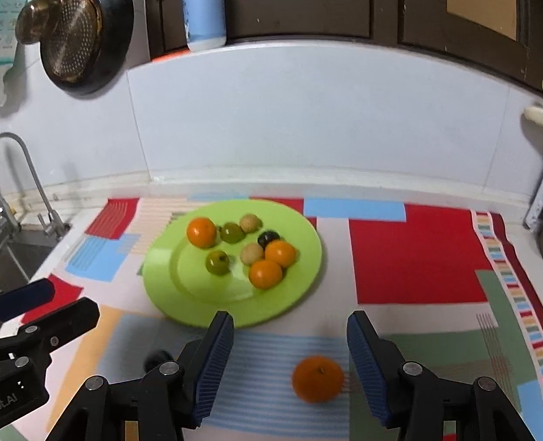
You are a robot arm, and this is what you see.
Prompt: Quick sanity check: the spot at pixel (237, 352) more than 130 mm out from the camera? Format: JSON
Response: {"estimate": true}

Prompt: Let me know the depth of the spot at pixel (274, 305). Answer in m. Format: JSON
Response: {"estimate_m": 0.252}

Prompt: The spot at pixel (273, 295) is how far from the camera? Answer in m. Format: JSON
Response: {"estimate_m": 0.264}

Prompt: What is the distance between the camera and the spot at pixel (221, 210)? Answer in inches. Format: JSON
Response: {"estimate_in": 15.5}

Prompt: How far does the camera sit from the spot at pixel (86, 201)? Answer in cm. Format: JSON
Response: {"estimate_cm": 47.8}

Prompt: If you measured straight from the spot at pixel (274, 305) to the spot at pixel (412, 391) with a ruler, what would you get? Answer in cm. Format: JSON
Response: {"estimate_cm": 19.9}

